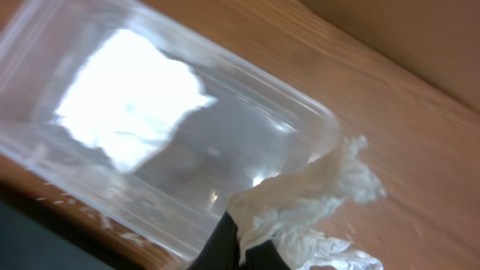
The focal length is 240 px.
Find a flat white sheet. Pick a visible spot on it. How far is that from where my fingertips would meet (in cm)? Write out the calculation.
Where the fingertips would meet: at (239, 222), depth ≈ 9.5 cm
Flat white sheet: at (128, 105), depth ≈ 32.7 cm
Ahead = object depth − fingertip depth = 32.7 − 9.5 = 23.2 cm
Right of the fingertips ≈ -15.1 cm
Down from the fingertips ≈ -7.5 cm
Total distance = √(ahead² + right² + down²) = √(23.2² + (-15.1)² + (-7.5)²) = 28.7 cm
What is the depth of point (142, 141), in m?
0.322
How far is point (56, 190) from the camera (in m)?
0.320
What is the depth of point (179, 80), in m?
0.332
